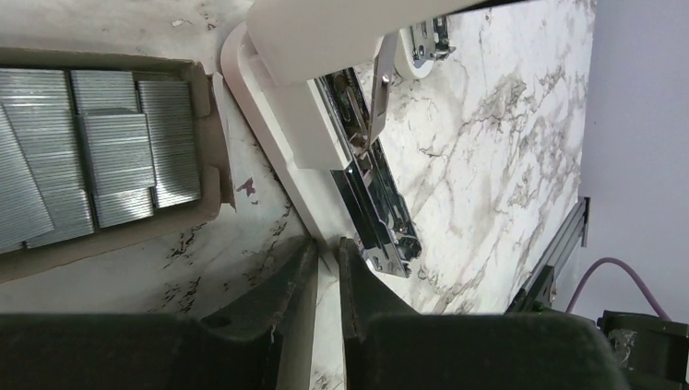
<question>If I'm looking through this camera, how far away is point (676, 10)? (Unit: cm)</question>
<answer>Around 49.3 cm.</answer>
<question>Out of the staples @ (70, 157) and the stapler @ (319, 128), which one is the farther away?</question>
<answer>The stapler is further away.</answer>
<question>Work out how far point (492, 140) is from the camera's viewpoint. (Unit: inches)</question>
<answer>The camera is 11.5 in from point (492, 140).</answer>
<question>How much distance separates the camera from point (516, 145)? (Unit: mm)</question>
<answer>Roughly 339 mm.</answer>
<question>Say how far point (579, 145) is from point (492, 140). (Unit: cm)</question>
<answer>Just about 36.0 cm.</answer>
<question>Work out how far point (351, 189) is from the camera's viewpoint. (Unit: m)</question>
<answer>It's roughly 0.135 m from the lens.</answer>
